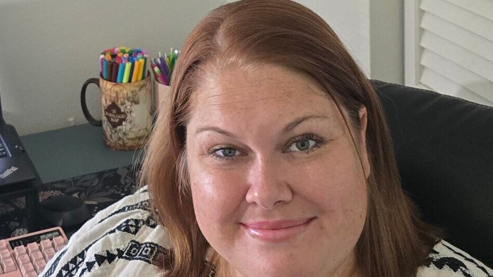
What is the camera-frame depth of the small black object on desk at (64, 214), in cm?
182.1
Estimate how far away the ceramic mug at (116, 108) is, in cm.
206.4
